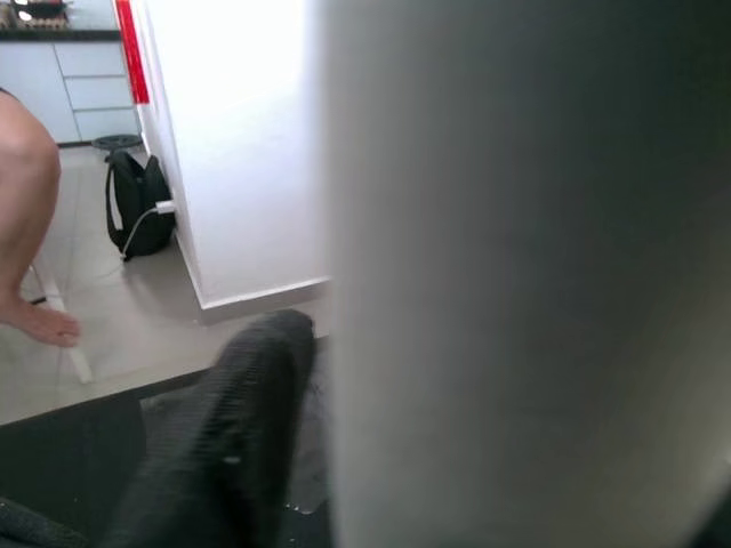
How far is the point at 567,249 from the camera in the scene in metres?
0.05

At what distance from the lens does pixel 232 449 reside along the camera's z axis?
6.5 cm

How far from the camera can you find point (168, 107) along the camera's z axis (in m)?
1.07

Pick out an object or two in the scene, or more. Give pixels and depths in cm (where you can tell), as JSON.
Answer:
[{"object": "leg", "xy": [525, 274], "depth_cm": 5.5}, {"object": "backpack", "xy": [137, 211]}]

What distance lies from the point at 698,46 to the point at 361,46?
0.106ft

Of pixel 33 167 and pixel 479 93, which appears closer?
pixel 479 93

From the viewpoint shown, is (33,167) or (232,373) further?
(33,167)

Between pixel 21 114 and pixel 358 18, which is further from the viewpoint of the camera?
pixel 21 114

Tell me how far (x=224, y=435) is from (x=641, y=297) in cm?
5.6

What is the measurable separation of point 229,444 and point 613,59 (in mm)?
63

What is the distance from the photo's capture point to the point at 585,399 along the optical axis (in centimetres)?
5.8

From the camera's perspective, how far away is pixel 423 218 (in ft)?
0.21

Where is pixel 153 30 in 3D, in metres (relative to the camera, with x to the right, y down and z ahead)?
(-0.446, -0.512, 0.977)

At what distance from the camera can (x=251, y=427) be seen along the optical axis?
68mm

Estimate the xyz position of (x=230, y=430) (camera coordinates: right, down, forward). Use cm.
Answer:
(-1.9, 2.3, 6.6)

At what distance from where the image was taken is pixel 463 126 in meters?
0.05

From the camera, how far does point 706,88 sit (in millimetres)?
38
